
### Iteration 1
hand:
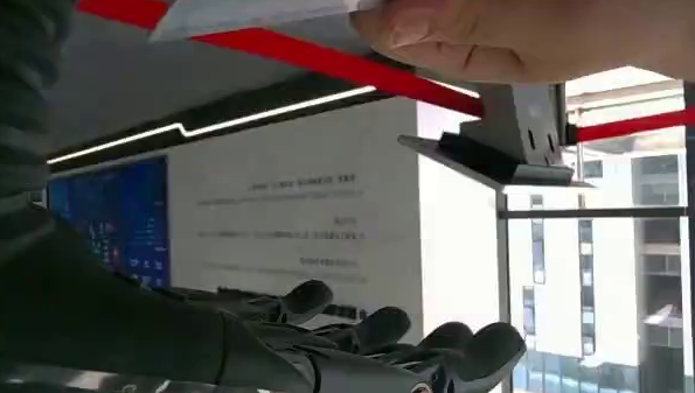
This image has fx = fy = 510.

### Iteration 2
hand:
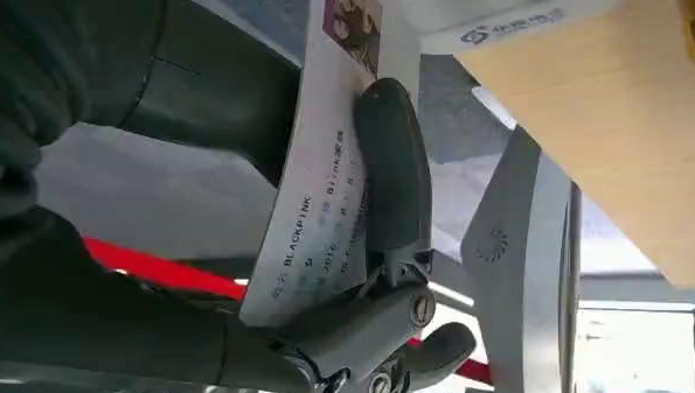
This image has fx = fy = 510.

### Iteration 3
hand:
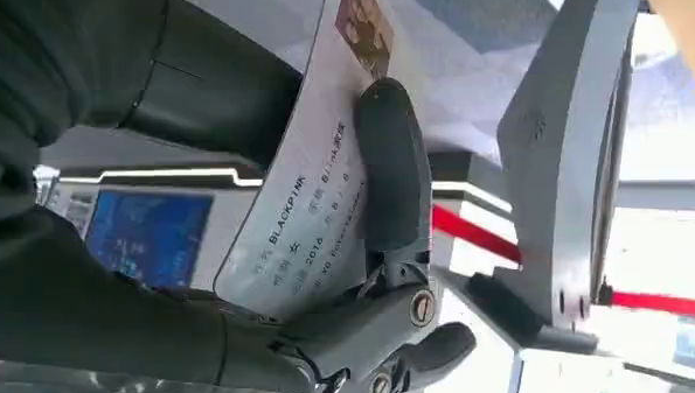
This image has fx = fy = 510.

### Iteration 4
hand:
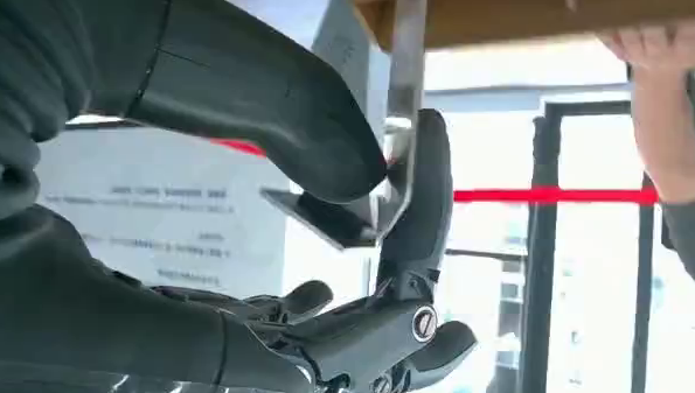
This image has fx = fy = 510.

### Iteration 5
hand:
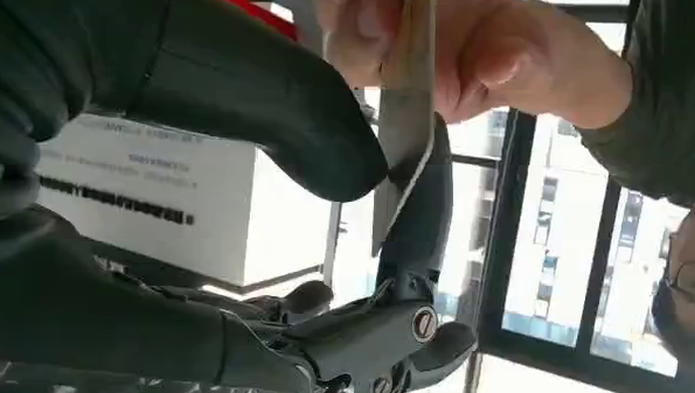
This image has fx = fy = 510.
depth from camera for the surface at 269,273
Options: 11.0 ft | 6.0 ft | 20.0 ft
11.0 ft
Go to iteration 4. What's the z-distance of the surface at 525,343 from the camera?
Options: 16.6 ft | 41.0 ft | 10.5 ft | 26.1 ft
10.5 ft
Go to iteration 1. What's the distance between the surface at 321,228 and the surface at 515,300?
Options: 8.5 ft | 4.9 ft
4.9 ft
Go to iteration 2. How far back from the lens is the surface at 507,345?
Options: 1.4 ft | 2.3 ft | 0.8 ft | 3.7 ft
3.7 ft
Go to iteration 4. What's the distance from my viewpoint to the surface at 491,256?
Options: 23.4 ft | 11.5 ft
11.5 ft
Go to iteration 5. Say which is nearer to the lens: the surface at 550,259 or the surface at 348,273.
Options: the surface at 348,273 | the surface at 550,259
the surface at 550,259
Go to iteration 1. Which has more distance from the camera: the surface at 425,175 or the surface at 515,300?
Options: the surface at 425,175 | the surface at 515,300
the surface at 515,300
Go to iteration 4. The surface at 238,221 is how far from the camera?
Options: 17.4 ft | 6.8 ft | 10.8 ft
10.8 ft
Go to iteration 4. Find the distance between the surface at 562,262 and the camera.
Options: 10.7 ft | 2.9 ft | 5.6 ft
10.7 ft
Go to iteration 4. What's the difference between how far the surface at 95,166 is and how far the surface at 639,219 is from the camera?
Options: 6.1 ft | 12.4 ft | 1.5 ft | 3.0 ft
3.0 ft
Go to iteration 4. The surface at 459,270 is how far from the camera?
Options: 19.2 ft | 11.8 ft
11.8 ft
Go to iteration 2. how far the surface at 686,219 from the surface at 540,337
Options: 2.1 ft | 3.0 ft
3.0 ft
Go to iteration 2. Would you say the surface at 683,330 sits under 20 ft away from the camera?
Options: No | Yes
Yes
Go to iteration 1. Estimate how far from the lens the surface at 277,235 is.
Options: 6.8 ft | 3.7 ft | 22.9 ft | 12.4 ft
12.4 ft
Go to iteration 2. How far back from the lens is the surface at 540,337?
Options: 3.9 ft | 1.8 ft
3.9 ft
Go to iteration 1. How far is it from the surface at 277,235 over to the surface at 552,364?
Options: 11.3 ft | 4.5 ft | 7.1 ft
7.1 ft
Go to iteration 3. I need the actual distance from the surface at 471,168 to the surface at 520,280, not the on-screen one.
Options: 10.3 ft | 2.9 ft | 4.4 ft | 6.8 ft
6.8 ft
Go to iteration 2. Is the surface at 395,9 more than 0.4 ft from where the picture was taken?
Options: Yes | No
Yes
